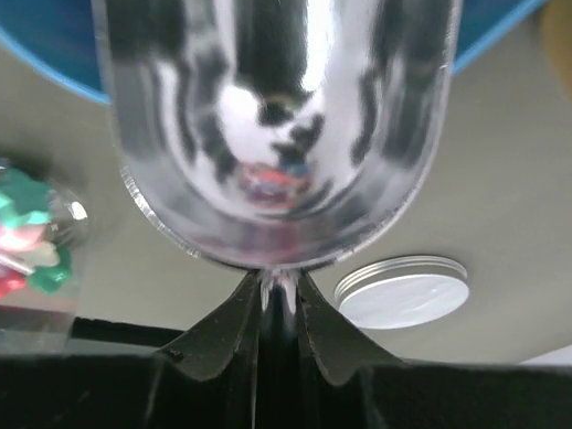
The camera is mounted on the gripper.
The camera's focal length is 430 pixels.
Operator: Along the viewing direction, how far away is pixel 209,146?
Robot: The camera depth at pixel 209,146 is 0.094 metres.
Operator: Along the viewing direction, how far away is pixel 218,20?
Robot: The camera depth at pixel 218,20 is 0.088 metres.
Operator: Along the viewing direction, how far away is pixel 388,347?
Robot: The camera depth at pixel 388,347 is 0.391 metres.
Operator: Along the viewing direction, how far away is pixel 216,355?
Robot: The camera depth at pixel 216,355 is 0.072 metres.
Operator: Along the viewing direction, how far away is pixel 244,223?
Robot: The camera depth at pixel 244,223 is 0.097 metres.
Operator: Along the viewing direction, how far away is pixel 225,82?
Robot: The camera depth at pixel 225,82 is 0.092 metres.
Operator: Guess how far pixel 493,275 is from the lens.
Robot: The distance from the camera to pixel 493,275 is 0.281 metres.
